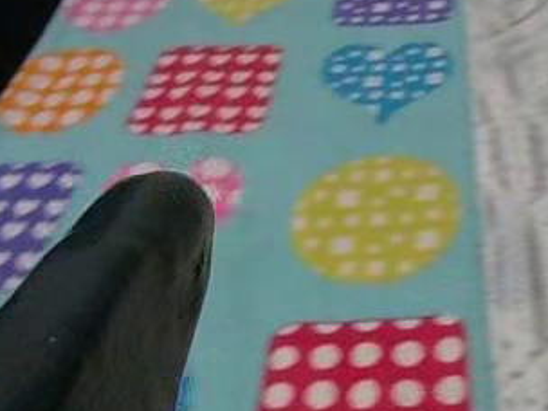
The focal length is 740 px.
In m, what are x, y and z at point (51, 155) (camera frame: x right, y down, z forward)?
(-0.201, -0.046, 0.710)

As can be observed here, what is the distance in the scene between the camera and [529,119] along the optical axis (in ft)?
2.057

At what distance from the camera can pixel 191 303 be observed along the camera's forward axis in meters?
0.100

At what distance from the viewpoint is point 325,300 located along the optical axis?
534 mm

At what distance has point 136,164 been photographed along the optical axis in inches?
26.76

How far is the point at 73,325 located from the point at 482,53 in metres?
0.697

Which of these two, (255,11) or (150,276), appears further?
(255,11)

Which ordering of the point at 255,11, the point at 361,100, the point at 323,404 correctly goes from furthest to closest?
the point at 255,11, the point at 361,100, the point at 323,404

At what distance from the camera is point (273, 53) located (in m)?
0.767

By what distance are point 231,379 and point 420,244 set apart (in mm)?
170

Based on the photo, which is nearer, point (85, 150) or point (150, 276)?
point (150, 276)

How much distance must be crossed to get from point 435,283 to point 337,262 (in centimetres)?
7.7

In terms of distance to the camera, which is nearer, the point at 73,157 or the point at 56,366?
the point at 56,366

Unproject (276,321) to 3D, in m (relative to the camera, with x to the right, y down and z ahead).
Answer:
(0.003, 0.083, 0.531)

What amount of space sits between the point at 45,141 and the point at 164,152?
12.2cm

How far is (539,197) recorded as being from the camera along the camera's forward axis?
0.562 m

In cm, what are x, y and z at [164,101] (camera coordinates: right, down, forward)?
(-10.5, -10.2, 74.0)

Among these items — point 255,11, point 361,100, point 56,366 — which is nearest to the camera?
point 56,366

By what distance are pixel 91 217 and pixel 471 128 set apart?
0.581 metres

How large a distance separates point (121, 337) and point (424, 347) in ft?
1.436

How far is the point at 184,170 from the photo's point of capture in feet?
2.180

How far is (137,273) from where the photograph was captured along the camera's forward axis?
7.9 centimetres

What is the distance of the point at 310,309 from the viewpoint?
1.745 ft
